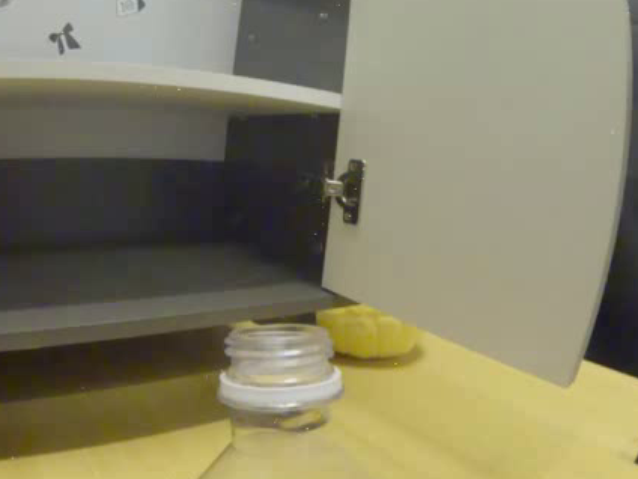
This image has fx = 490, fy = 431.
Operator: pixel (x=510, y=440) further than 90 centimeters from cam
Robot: Nope.
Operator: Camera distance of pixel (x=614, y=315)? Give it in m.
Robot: 0.972 meters.
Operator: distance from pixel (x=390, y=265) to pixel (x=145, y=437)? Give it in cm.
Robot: 26.1 centimeters.
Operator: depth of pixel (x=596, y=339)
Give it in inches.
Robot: 39.7 inches.
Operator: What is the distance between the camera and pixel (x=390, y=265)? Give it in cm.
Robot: 39.0 centimeters.
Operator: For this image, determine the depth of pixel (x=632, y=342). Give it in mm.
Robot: 925 millimeters.
